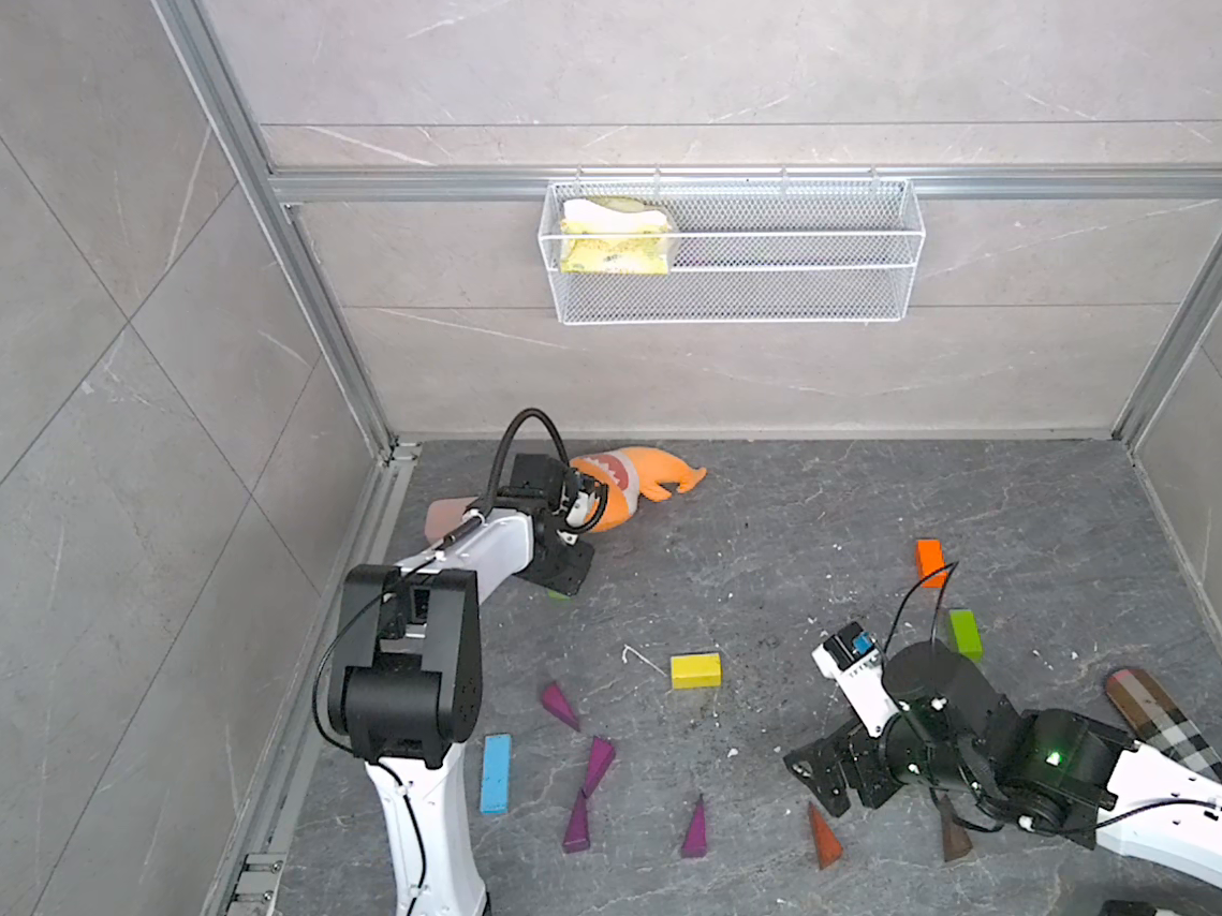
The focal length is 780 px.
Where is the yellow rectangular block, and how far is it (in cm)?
(706, 671), 95.1 cm
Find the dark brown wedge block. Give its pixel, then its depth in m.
(957, 840), 0.820 m
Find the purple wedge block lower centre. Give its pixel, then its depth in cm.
(696, 837), 83.2 cm
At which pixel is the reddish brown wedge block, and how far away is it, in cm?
(828, 846), 82.4 cm
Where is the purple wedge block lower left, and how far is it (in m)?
(577, 838), 0.827 m
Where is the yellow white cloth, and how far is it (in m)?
(600, 235), 0.884 m
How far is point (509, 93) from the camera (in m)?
0.868
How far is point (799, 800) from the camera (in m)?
0.871
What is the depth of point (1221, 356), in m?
1.069
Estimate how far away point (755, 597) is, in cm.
104.6
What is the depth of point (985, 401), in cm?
122.6
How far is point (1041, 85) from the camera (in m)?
0.864
